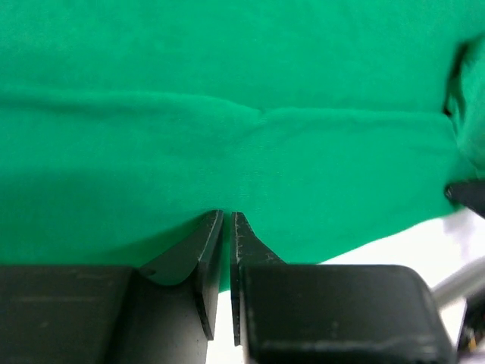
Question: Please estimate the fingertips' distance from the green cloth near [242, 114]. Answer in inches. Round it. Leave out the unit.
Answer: 2

